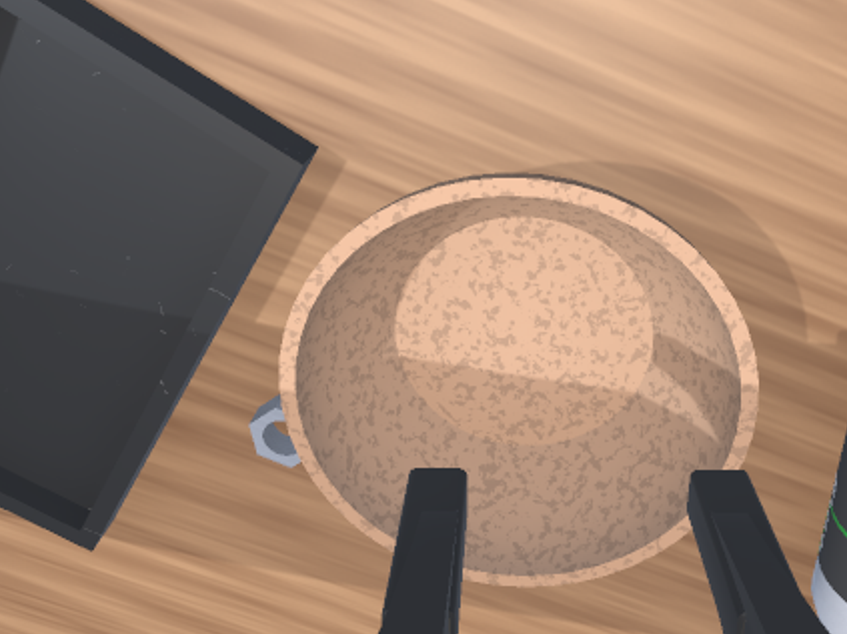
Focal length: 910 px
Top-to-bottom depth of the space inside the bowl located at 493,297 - 31 millimeters
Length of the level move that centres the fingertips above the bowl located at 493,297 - 24 millimeters
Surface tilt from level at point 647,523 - 76°
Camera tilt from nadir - 28°
